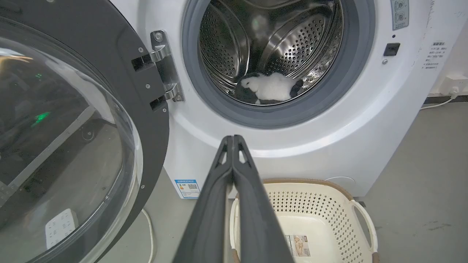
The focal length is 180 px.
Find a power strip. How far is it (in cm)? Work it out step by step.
Location: (62, 225)
Opposite edges: (52, 218), (66, 237)
Apparent size = sqrt((66 - 52)^2 + (237 - 218)^2) = 24 px
Actual size ≈ 3.6 cm
Depth = focal length * actual size / apparent size = 180 * 3.6 / 24 = 27.0 cm
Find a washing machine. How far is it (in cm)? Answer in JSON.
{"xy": [122, 105], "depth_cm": 27.2}
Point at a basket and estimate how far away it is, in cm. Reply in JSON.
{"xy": [316, 207], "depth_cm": 52.4}
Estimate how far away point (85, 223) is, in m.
0.279
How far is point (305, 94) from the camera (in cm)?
44.2
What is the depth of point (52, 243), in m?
0.254
